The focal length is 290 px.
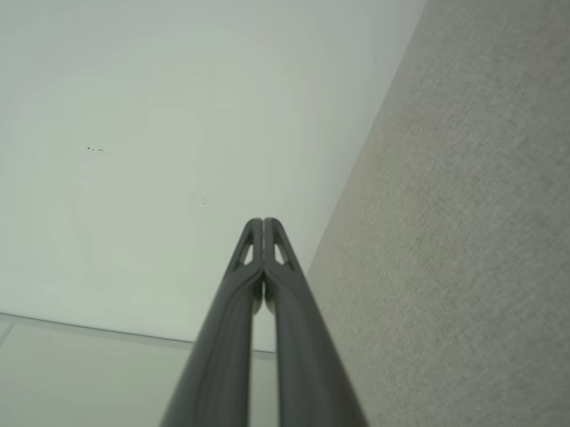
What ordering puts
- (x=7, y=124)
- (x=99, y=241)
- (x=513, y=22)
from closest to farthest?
(x=513, y=22) → (x=7, y=124) → (x=99, y=241)

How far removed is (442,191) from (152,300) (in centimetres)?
87.4

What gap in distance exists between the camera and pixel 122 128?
0.576m

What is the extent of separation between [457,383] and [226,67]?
21.13 inches

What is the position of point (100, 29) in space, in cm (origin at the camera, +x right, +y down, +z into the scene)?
(-32.3, -32.3, 47.0)

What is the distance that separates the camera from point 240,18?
46.8 centimetres

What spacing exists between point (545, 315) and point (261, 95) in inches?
20.11

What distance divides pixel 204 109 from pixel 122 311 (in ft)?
2.211

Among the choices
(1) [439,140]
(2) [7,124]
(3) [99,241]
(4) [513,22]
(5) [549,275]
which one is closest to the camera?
(5) [549,275]

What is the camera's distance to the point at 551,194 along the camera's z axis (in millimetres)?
148

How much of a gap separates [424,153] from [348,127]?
34.4cm

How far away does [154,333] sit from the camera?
36.46 inches

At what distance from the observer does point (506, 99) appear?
0.182 m

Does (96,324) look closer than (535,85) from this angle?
No

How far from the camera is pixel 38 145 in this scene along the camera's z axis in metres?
0.550

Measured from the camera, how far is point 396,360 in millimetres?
243

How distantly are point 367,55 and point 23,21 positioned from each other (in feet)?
1.923

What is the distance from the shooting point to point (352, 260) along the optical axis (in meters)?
0.359

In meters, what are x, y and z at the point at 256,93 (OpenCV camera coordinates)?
(-0.053, -0.226, 0.538)

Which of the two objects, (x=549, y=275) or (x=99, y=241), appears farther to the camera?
(x=99, y=241)

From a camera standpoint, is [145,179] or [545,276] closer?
[545,276]

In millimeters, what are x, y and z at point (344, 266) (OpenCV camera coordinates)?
(76, 68, 383)

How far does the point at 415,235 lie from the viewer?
0.807 ft
